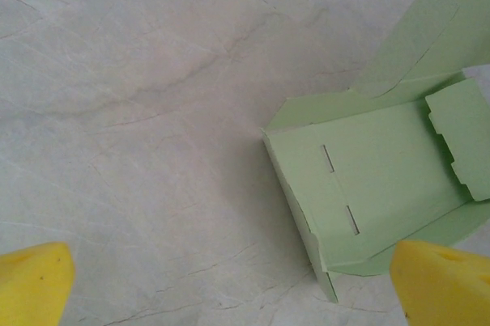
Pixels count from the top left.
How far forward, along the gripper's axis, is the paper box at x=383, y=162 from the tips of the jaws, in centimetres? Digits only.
14.8

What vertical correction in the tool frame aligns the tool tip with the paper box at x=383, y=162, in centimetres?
down by 5.4

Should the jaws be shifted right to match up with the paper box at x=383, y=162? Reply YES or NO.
YES

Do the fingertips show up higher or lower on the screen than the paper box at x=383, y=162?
lower

